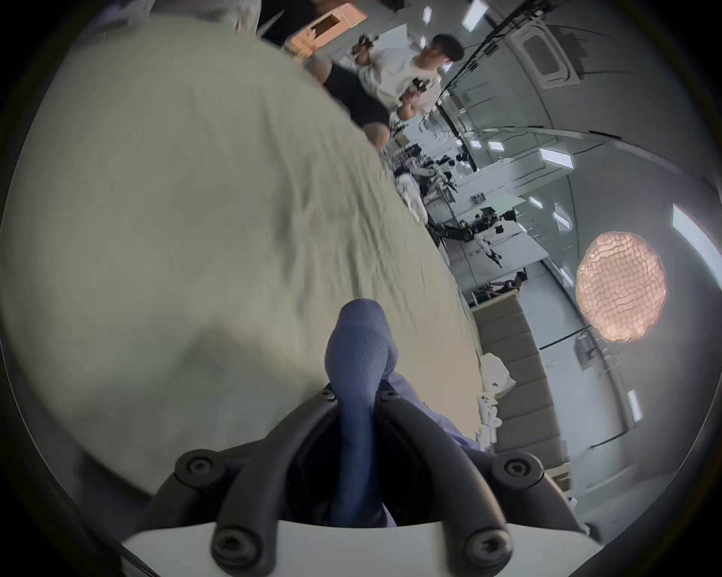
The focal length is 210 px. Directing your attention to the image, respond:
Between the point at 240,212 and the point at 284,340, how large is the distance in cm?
13.5

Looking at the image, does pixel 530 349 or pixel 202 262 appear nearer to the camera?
pixel 202 262

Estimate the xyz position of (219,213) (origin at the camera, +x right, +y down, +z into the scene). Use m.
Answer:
(-0.133, -0.071, 0.163)

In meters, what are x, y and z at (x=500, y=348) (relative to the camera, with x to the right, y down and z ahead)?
(0.823, 0.350, 1.062)

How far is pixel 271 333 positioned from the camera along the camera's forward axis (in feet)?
0.560

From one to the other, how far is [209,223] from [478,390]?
103.7 centimetres

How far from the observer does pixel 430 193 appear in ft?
12.953

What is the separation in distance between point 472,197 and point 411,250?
18.695ft

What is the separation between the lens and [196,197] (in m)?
0.145

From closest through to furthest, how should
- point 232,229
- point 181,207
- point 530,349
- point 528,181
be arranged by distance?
point 181,207 < point 232,229 < point 530,349 < point 528,181

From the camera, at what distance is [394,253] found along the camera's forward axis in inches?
20.33

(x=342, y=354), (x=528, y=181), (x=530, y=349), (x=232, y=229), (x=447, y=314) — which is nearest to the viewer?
(x=342, y=354)

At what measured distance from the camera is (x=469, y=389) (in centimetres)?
66.2

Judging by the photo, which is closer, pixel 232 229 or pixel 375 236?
pixel 232 229

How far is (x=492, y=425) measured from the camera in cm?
71.5

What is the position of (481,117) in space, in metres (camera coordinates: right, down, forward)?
(3.776, -5.417, 4.561)

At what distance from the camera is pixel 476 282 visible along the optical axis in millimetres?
2894

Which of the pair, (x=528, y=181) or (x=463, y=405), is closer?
(x=463, y=405)

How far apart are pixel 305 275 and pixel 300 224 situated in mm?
75

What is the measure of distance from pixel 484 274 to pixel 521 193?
4025 millimetres

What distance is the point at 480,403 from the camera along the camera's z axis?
672 mm

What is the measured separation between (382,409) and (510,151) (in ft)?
24.704

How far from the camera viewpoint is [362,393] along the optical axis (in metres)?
0.091
